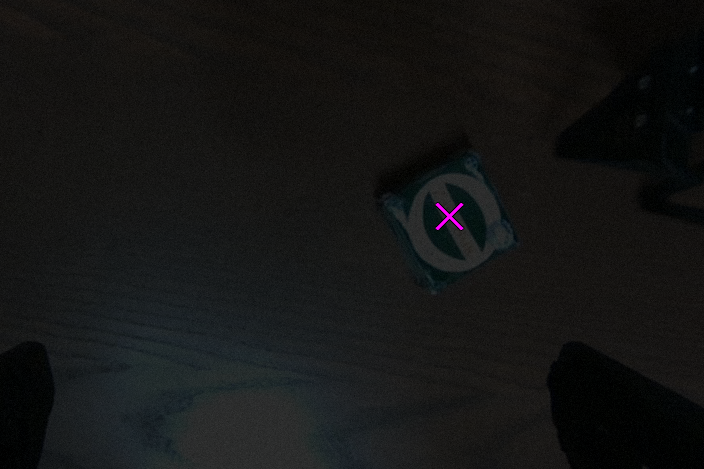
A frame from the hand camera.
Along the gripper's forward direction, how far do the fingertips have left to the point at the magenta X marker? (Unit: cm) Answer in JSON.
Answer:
{"result_cm": 18.3}
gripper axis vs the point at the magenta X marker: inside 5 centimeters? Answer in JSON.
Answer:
{"result": false}
